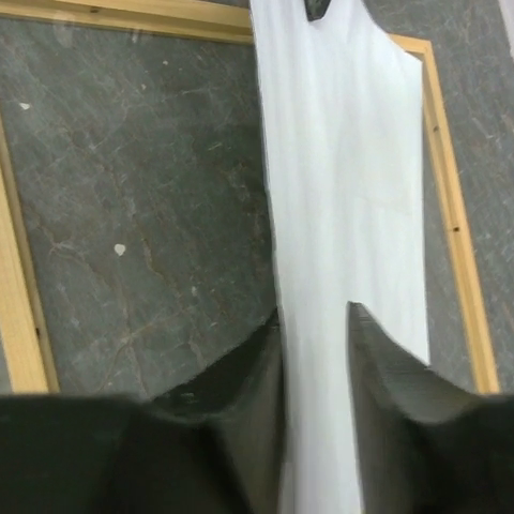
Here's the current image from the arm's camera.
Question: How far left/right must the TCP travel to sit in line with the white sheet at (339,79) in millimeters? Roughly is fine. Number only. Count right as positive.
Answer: 14

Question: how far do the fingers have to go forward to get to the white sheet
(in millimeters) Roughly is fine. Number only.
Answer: 266

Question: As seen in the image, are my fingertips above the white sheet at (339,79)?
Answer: no

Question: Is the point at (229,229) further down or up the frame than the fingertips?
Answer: up

